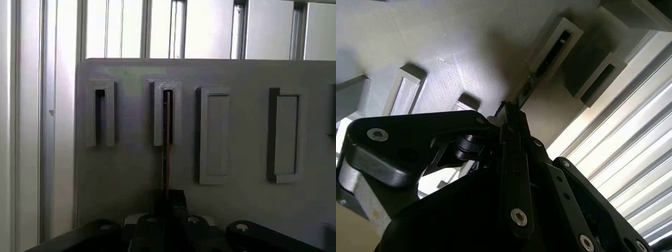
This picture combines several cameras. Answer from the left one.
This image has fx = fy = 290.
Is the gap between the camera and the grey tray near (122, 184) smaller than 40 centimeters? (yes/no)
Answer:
yes
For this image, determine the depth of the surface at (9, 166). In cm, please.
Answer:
Somewhere near 17.0 centimeters.
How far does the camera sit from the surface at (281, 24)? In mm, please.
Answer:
Depth: 187 millimeters.
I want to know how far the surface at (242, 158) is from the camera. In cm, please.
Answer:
Estimated at 18.3 centimeters.
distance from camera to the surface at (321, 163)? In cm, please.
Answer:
19.2 centimeters, roughly.
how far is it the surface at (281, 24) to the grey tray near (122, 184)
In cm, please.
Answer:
Around 14.2 centimeters, point to point.
